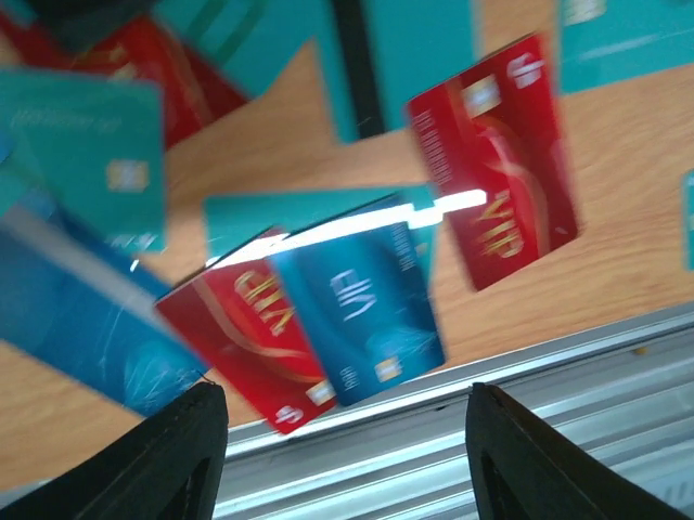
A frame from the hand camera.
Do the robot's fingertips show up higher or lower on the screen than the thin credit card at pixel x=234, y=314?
Lower.

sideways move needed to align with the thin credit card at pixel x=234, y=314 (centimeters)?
4.2 cm left.

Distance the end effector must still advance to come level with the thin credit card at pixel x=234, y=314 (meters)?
About 0.062 m.

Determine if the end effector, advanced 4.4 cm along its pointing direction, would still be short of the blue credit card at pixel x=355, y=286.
Yes.

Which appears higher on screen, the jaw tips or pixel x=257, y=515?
The jaw tips.

